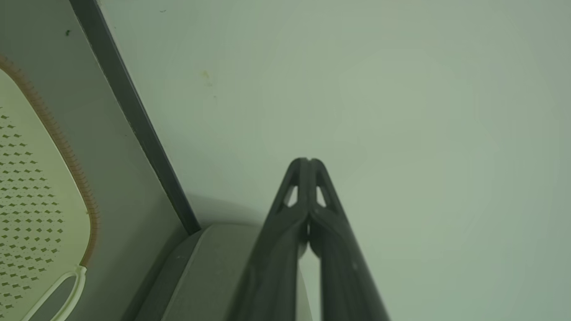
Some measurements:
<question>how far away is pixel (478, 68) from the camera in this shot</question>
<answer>It's roughly 48 centimetres from the lens.</answer>
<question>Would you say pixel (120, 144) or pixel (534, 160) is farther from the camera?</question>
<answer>That would be pixel (120, 144).</answer>
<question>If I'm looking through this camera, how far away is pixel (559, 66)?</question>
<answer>The camera is 44 centimetres from pixel (559, 66).</answer>
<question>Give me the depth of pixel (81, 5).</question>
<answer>That's 52 centimetres.</answer>
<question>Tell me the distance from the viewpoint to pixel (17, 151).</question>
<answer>Roughly 35 centimetres from the viewpoint.</answer>
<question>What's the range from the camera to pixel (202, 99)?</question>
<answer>Around 60 centimetres.</answer>
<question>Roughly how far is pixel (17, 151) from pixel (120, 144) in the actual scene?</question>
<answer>30 centimetres or so.</answer>
